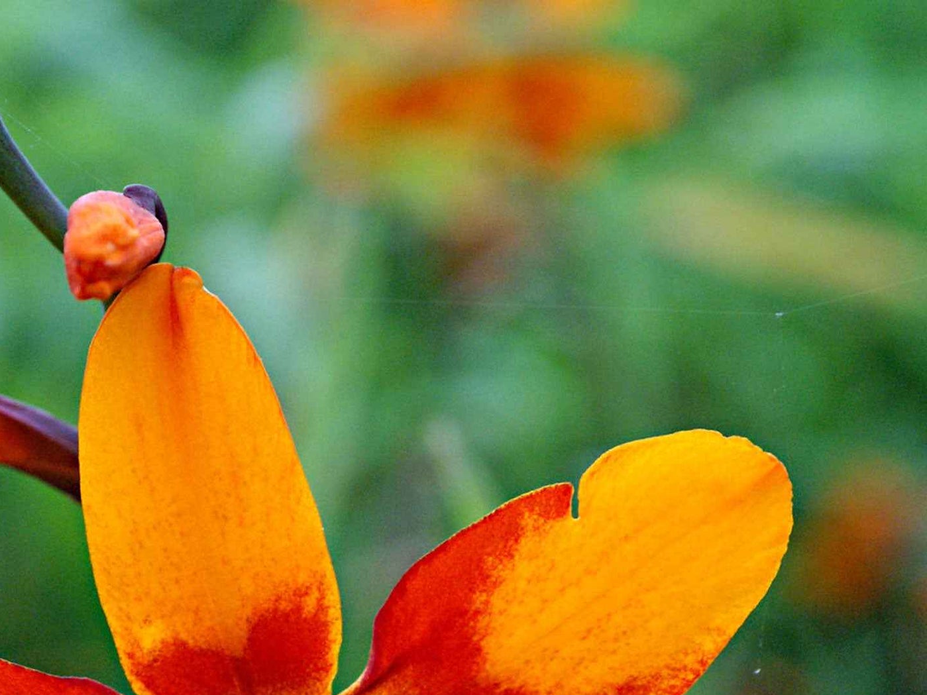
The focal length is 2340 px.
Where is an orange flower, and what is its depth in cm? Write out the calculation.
Position in the image: (505, 106)
Edges: (325, 111), (676, 101)
Span in pixels = √((676 - 325)² + (111 - 101)²) = 351 px
Actual span ≈ 5.9 cm
Distance = focal length × actual span / span in pixels = 2340 × 5.9 / 351 = 39.3 cm
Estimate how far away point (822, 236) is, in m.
0.381
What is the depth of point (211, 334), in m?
0.139
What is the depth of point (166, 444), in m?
0.141
